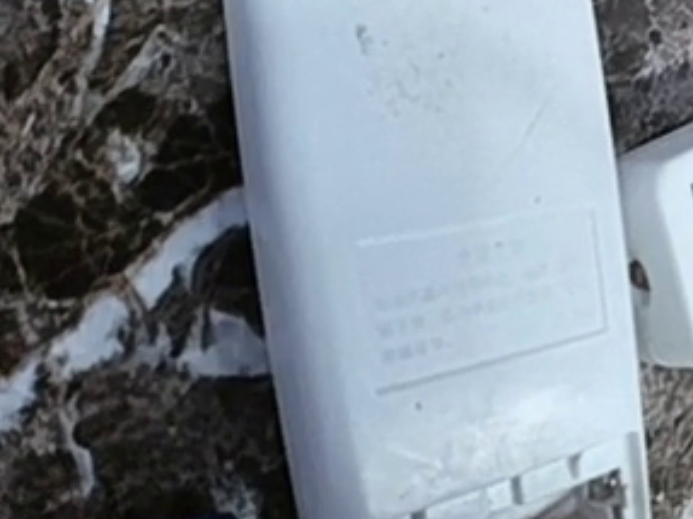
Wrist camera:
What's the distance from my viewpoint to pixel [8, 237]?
96mm
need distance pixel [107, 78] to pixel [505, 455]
71mm
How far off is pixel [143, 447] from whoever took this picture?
103mm
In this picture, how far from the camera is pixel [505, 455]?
106mm
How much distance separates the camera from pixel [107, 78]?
102mm
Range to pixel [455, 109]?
102mm
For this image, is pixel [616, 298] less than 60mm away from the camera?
no
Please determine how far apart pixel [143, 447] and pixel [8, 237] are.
31mm
